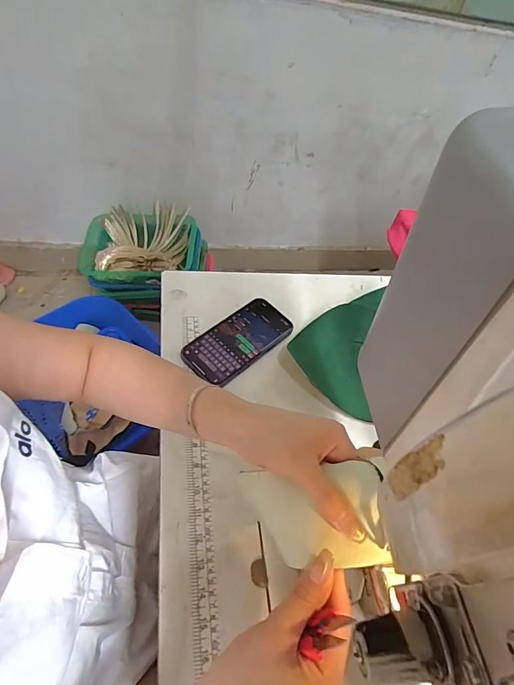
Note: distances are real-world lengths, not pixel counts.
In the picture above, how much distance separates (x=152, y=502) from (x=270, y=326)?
1.058 feet

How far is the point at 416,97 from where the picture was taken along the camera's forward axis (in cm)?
131.0

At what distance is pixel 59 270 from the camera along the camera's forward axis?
1.597 m

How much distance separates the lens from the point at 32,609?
0.262 metres

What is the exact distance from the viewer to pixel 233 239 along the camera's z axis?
1669 mm

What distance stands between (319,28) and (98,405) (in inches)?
47.56

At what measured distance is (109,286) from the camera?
4.438 ft

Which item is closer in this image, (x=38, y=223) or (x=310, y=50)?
(x=310, y=50)

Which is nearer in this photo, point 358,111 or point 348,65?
point 348,65

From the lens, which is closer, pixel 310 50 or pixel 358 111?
pixel 310 50

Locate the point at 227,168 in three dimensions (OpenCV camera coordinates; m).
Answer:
(-0.104, -0.614, 1.414)

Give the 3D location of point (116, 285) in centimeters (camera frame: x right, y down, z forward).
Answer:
(-47.2, -19.3, 134.6)

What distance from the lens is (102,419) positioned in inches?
44.17

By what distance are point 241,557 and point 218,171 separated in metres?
1.305

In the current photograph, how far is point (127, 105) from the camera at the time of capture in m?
1.295

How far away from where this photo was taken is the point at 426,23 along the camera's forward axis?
3.862 ft

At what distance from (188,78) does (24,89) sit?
1.840ft

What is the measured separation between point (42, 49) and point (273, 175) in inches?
31.52

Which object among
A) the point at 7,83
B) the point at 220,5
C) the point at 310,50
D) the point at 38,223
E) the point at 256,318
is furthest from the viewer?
the point at 38,223

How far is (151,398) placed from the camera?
395mm

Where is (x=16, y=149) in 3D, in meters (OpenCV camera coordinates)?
(-0.841, -0.676, 1.398)

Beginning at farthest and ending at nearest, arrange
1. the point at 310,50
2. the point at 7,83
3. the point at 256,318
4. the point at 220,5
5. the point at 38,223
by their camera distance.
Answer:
the point at 38,223, the point at 7,83, the point at 310,50, the point at 220,5, the point at 256,318

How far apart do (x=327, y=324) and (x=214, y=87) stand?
0.944 m
